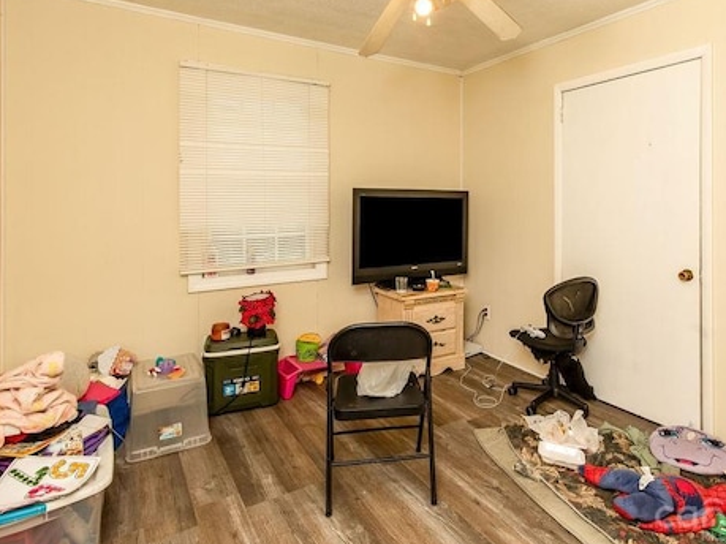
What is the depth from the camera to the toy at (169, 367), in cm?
275.4
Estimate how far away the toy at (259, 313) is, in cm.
313.9
